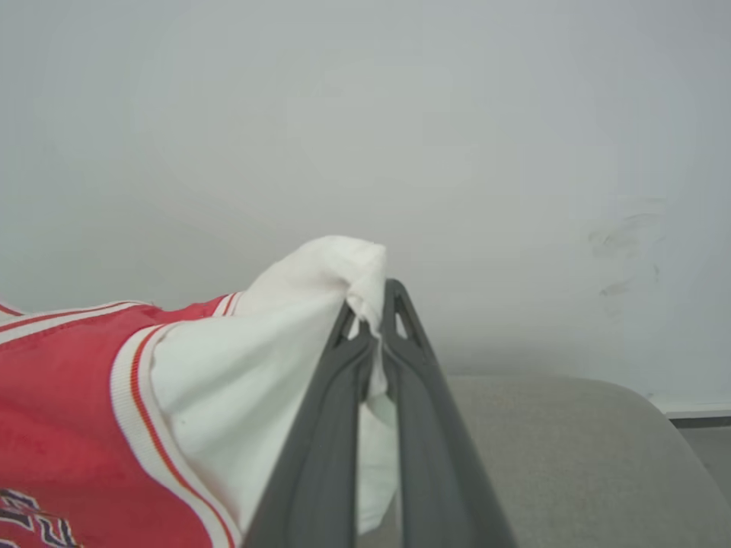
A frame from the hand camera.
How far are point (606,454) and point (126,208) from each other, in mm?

Straight line: 645 millimetres.

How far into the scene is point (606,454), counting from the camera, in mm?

The depth is 376 millimetres.

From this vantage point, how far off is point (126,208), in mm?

That's 492 millimetres.

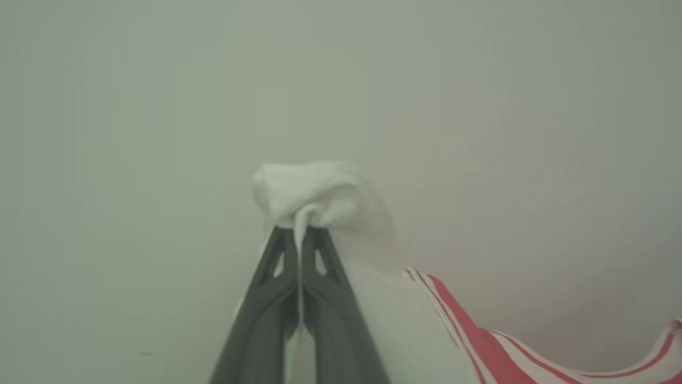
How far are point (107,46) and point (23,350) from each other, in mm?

Straight line: 235 millimetres.

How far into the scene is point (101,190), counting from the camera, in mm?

The depth is 231 millimetres.

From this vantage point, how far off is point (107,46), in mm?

That's 214 millimetres.

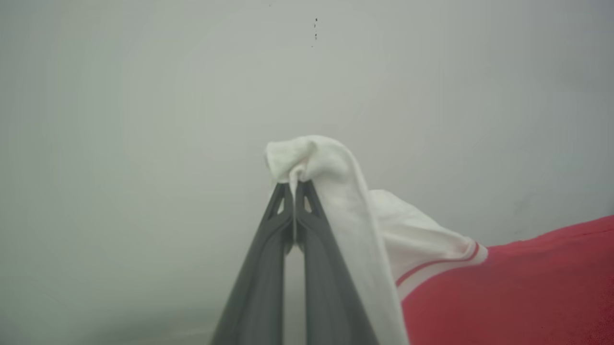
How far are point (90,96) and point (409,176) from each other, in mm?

Straight line: 654 millimetres.

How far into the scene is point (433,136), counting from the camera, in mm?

The depth is 527 millimetres.

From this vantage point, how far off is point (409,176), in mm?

That's 541 millimetres.

